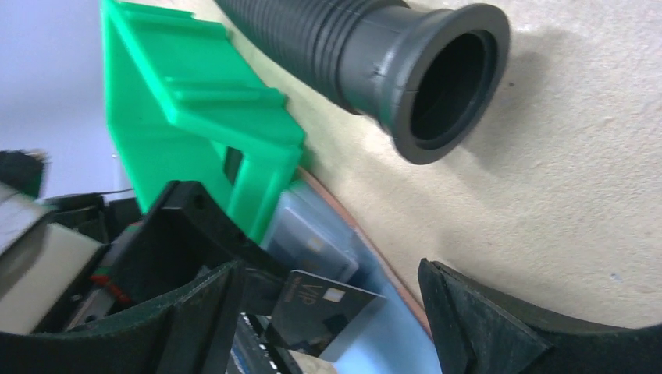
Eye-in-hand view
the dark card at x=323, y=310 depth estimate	7.6 inches
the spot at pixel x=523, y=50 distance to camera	4.7 inches
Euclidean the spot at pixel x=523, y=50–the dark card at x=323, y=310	6.2 inches
